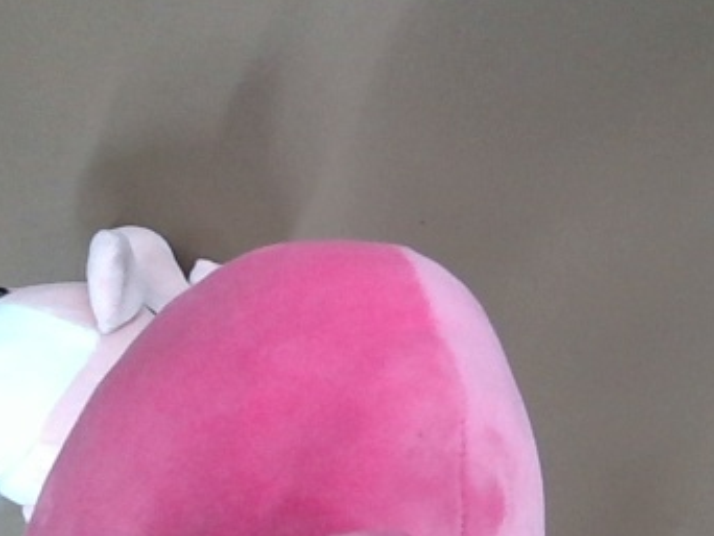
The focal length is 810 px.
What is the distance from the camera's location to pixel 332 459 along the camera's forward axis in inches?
6.45

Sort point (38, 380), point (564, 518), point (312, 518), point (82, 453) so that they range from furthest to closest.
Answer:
point (564, 518)
point (38, 380)
point (82, 453)
point (312, 518)

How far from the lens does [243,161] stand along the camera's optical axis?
0.49 metres

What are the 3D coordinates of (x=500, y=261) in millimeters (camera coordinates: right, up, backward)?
(91, 4, -509)

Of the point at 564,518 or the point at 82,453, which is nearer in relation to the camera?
the point at 82,453

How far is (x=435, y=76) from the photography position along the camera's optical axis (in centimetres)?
47.7

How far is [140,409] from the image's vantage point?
181 millimetres

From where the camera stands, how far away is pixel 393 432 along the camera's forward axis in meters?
0.17

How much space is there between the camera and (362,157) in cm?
49.1

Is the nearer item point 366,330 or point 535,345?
point 366,330

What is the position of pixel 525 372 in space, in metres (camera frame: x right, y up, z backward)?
(0.113, -0.070, -0.530)

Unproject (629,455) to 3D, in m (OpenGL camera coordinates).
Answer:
(0.194, -0.134, -0.549)

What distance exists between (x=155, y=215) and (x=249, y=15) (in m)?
0.13

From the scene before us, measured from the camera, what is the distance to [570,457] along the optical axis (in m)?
0.55

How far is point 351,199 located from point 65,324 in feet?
0.63

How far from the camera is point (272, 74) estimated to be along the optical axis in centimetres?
47.7

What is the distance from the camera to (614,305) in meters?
0.52

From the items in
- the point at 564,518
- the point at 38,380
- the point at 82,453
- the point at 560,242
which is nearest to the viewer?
the point at 82,453

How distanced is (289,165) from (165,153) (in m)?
0.07

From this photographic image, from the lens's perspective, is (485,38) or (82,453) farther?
(485,38)

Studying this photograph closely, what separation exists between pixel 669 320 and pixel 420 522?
413 millimetres

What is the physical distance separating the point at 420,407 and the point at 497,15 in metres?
0.35

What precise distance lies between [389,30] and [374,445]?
13.80 inches
